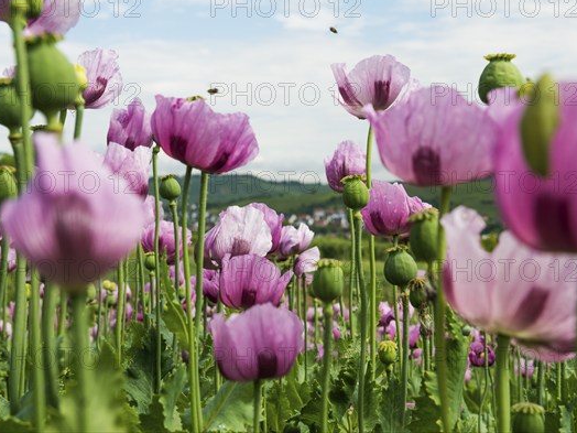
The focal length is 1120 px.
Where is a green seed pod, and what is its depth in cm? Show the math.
Location: (539, 122)
Endpoints: (536, 173), (543, 75)
Apparent span = √((543 − 536)² + (173 − 75)²) = 98 px
Physical span ≈ 4.3 cm
Distance = focal length × physical span ÷ apparent span = 1120 × 4.3 ÷ 98 = 49.1 cm
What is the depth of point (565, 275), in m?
0.62
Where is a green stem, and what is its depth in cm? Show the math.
Location: (158, 273)
Endpoints: (155, 145), (158, 390)
Apparent span = √((158 − 155)² + (390 − 145)²) = 245 px
Physical span ≈ 23.3 cm
Distance = focal length × physical span ÷ apparent span = 1120 × 23.3 ÷ 245 = 106.5 cm
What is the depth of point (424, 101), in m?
0.64
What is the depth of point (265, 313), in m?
0.75
